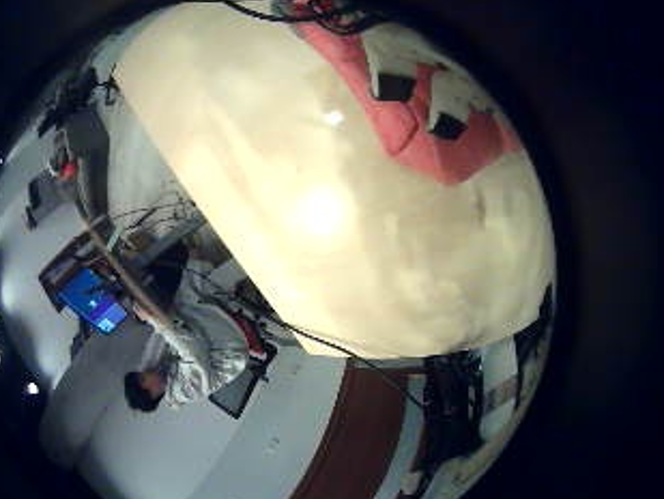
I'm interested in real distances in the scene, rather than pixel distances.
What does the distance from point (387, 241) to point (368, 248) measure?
1.9 cm

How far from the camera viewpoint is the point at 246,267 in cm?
20.4

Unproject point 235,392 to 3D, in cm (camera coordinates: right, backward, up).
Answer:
(-63.9, -75.4, -109.3)

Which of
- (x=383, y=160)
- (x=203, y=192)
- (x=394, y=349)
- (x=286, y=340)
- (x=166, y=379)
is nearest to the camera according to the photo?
(x=383, y=160)

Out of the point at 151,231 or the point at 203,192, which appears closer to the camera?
the point at 203,192

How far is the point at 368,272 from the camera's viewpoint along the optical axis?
175 mm

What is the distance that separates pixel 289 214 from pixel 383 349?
9.95 inches

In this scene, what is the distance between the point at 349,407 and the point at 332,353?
132.2 cm

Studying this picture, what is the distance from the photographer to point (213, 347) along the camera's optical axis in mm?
624

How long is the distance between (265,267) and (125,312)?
1920 millimetres

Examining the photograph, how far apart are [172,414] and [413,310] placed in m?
2.421

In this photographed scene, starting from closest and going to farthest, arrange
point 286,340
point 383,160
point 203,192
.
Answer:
point 383,160 → point 203,192 → point 286,340

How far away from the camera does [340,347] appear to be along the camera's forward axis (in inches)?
9.59

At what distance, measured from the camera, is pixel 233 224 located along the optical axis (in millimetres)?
168

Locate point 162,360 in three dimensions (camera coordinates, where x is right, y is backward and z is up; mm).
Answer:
(-961, -432, -658)

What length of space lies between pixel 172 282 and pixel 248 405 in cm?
149.2

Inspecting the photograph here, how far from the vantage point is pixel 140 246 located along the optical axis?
3.359 ft

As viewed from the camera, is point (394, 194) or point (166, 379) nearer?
point (394, 194)

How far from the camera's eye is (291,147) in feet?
0.402

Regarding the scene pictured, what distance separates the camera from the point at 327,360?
1.444m

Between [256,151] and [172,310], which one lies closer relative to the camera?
[256,151]

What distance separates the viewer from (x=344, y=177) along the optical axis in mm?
132

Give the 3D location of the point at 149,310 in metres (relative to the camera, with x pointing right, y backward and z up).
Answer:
(-0.850, -0.389, -0.269)
